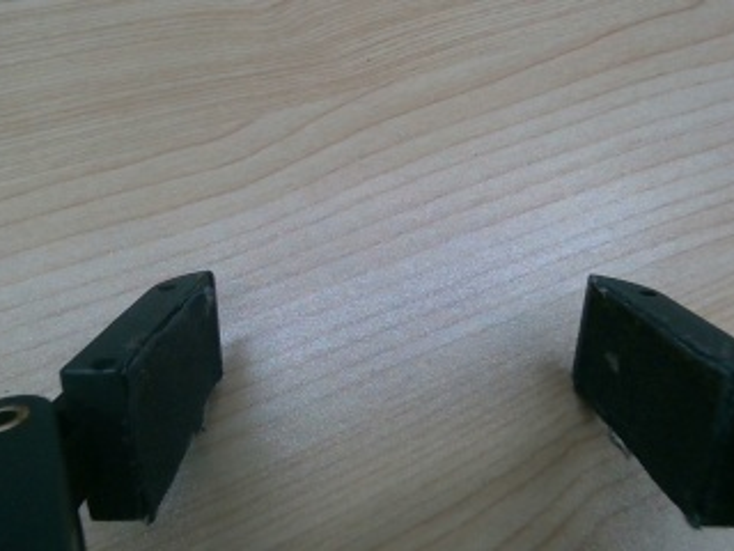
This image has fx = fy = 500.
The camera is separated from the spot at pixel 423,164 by 13.7 cm.
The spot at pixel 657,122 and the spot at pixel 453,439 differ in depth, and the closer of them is the spot at pixel 453,439.
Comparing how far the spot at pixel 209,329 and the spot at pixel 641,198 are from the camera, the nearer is the spot at pixel 209,329.
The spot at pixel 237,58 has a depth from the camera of 15.3 cm.
